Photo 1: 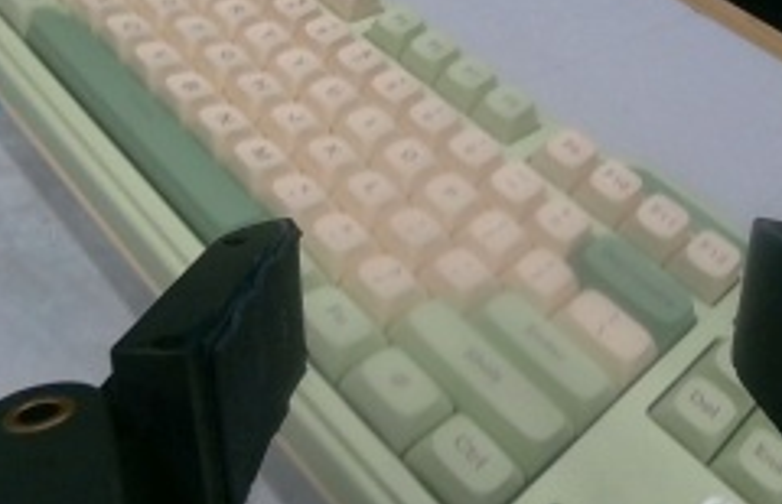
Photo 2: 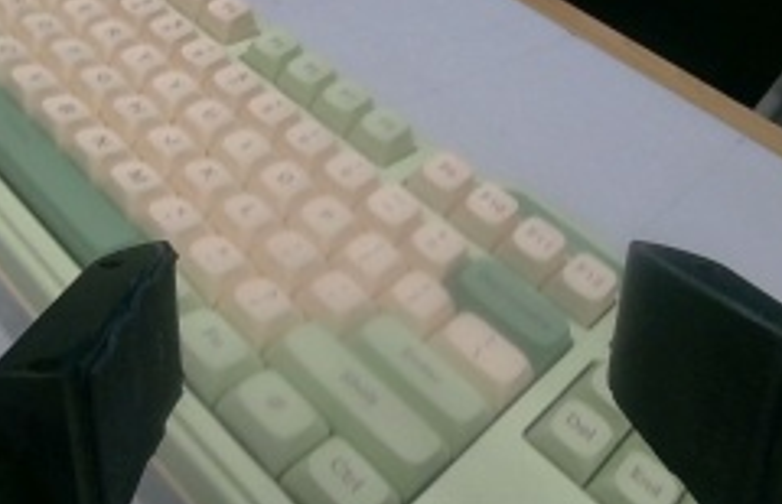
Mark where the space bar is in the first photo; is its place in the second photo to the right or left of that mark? Left
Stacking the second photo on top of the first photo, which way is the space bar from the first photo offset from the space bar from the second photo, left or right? Right
